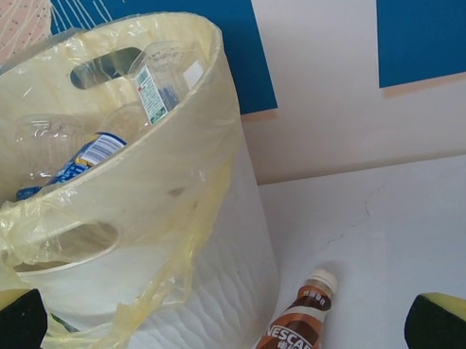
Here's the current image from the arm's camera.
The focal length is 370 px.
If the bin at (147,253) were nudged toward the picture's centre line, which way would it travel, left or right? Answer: right
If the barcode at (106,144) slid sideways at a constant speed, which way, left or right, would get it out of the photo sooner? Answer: left
